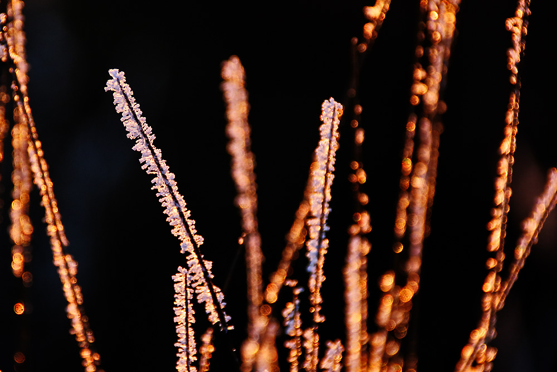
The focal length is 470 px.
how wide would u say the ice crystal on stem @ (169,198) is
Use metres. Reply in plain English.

A gripper closing on the ice crystal on stem @ (169,198) needs an opening of about 0.003 metres.

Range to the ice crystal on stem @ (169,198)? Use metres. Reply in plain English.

The camera sees the ice crystal on stem @ (169,198) at a depth of 0.075 metres.

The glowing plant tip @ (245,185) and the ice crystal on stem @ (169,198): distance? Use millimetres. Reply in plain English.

The distance of the glowing plant tip @ (245,185) from the ice crystal on stem @ (169,198) is about 12 millimetres.

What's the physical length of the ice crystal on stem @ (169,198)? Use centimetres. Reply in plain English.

The real-world length of the ice crystal on stem @ (169,198) comes to approximately 4.5 centimetres.

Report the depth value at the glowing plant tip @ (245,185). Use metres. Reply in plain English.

The distance from the camera to the glowing plant tip @ (245,185) is 0.075 metres.

